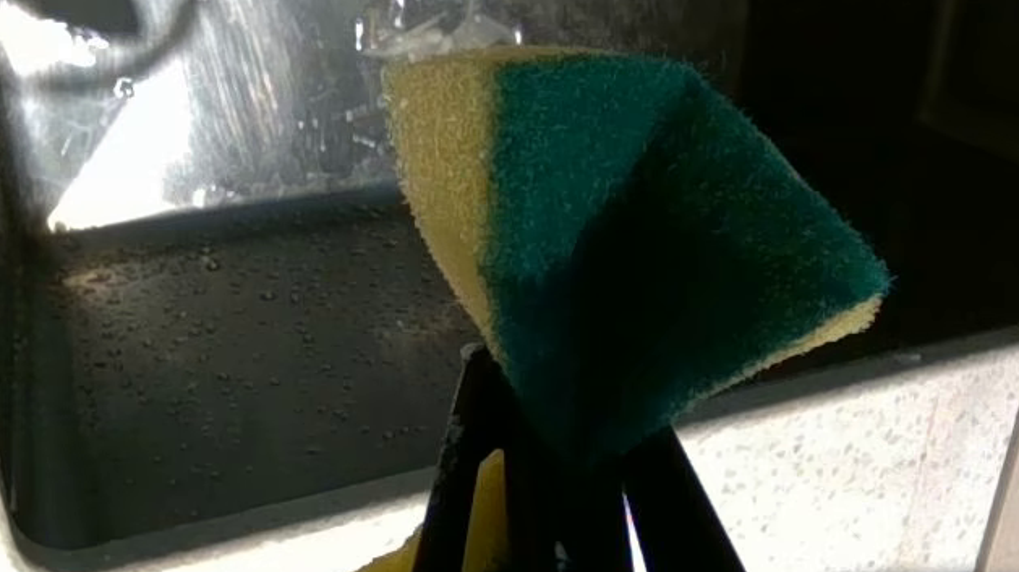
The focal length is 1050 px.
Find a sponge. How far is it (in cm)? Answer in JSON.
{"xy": [629, 222], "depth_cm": 10.6}
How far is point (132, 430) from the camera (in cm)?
32.2
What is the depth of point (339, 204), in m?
0.474
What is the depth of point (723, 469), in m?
0.326
